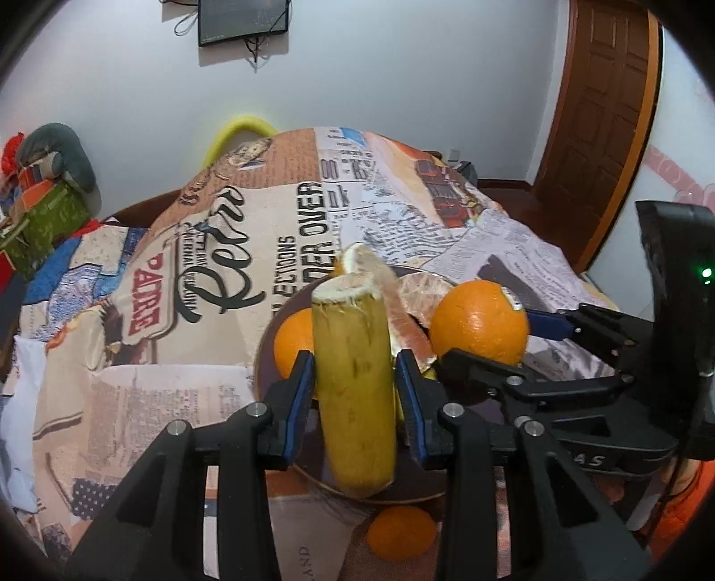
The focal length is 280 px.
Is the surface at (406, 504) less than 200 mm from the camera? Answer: yes
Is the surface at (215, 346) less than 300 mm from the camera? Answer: yes
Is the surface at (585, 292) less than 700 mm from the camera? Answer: yes
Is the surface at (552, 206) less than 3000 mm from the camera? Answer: yes
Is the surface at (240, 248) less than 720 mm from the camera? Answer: yes
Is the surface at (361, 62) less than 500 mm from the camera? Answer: no
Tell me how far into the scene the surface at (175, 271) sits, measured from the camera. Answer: I'd estimate 265 mm.
